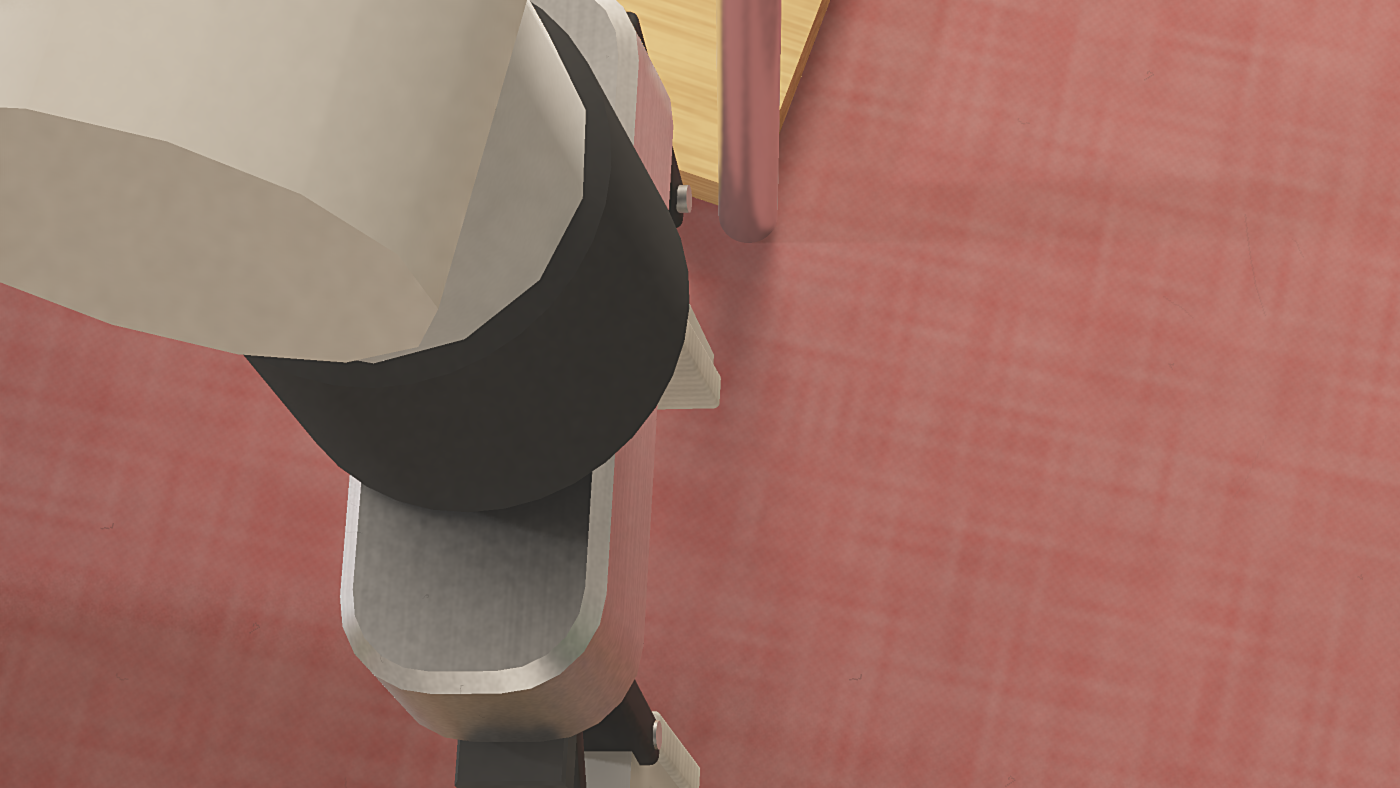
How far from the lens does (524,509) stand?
67.7cm

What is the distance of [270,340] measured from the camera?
0.582 metres

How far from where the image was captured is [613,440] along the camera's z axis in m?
0.670

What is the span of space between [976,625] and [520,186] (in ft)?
1.947

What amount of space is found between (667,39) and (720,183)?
48 mm

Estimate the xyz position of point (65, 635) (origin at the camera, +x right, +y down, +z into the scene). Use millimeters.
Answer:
(-156, 59, 1189)

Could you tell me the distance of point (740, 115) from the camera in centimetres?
113.9

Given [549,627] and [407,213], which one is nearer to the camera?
[407,213]

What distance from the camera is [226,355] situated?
121.2 centimetres

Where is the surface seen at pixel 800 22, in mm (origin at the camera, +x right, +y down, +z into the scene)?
(25, -94, 1222)

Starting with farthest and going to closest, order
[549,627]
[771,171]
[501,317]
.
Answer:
1. [771,171]
2. [549,627]
3. [501,317]

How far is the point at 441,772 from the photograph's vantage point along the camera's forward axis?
117.7 cm

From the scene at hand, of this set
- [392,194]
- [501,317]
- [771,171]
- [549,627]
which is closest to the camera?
[392,194]

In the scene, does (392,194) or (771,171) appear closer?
(392,194)

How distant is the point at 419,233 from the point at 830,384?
0.665m

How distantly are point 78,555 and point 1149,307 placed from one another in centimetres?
27.4

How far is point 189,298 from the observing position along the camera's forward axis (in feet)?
1.886

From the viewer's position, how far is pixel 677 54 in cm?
121.9

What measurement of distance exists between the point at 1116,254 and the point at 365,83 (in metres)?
0.695

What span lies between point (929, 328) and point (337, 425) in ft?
1.885

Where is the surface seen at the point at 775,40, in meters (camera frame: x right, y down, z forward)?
(0.017, -0.081, 1.103)

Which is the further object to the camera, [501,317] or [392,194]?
[501,317]

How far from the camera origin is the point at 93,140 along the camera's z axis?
1.740 ft
